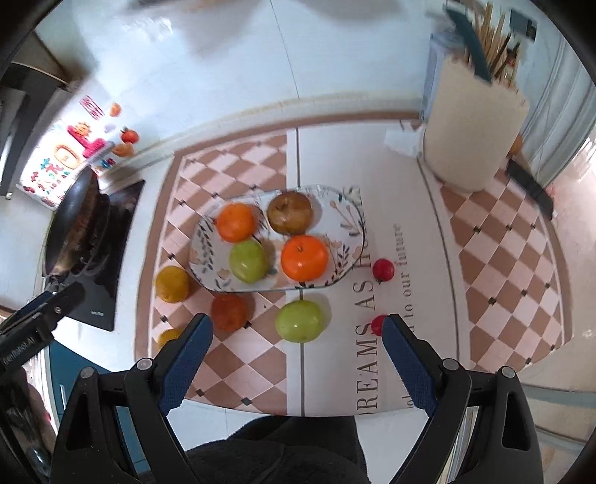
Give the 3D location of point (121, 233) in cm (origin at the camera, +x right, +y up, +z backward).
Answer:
(-43.2, 4.8, -44.9)

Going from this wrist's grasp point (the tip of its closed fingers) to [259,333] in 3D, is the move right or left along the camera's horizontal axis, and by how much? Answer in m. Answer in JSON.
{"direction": "left", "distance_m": 0.054}

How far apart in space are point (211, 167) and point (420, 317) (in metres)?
0.480

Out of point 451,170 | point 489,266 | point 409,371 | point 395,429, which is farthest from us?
point 395,429

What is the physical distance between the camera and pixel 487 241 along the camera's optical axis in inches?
11.10

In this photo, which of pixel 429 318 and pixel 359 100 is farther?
pixel 359 100

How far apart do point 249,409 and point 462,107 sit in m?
0.520

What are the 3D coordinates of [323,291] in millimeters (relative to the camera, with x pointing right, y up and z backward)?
(38, -54, -316)

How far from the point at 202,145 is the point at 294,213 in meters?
0.365

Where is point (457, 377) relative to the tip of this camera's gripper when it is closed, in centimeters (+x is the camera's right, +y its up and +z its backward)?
(5.6, -0.7, 7.2)

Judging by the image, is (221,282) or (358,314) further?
(221,282)

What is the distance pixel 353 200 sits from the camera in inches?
13.98

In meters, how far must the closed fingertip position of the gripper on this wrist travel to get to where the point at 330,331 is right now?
0.185

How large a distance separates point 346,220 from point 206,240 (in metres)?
0.231

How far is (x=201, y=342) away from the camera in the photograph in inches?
3.81

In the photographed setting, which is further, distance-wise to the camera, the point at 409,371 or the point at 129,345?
the point at 129,345

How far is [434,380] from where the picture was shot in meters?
0.059

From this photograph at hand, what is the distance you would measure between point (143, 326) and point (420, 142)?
0.616 meters

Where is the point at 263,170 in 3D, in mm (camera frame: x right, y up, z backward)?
(-62, 157, -415)

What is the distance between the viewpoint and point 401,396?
0.793 feet

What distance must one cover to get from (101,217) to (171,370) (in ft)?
1.808

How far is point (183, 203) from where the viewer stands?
0.433 m

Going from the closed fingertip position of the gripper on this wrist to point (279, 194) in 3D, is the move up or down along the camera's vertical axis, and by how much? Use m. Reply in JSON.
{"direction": "up", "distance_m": 0.118}

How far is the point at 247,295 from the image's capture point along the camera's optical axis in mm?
336

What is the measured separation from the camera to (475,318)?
251 mm

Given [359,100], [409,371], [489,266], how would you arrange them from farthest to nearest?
[359,100], [489,266], [409,371]

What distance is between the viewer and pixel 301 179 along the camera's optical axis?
1.277 feet
